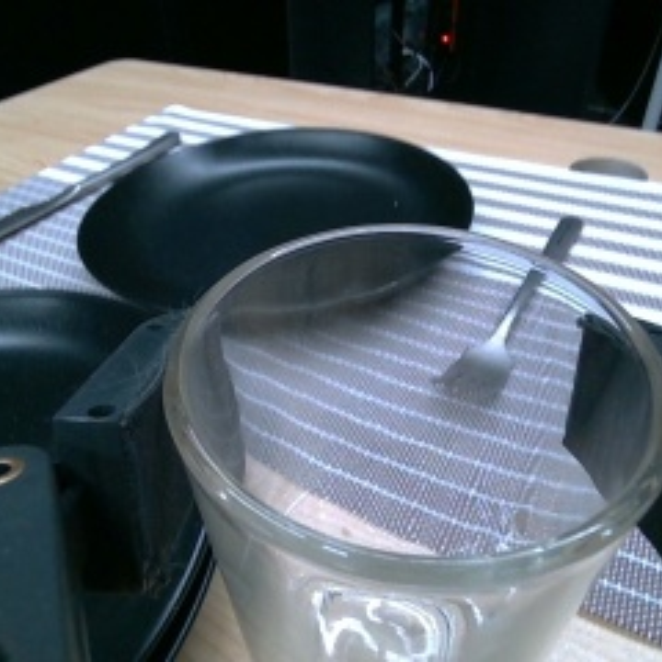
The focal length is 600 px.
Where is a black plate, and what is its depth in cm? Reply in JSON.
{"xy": [246, 191], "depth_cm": 38.1}
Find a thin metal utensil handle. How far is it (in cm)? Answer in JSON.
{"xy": [23, 216], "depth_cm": 37.9}
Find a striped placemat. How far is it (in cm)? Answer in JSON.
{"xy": [644, 255], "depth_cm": 32.1}
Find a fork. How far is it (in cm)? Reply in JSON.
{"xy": [473, 379], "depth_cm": 11.7}
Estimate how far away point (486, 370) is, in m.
0.114
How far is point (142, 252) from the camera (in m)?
0.326
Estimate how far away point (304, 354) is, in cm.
11.7
